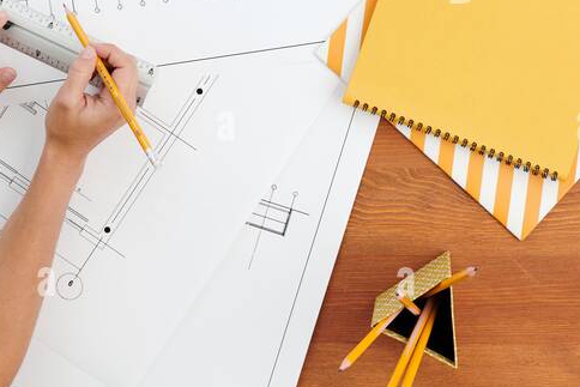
In the real world, the longest dimension of the spiral binding wire is about 7 in.
The 3D distance between the striped notepad at (x=489, y=170) and the yellow spiral notebook at (x=485, y=47) comes to 4 in.
The estimated depth of the striped notepad from the camera is 43 in.
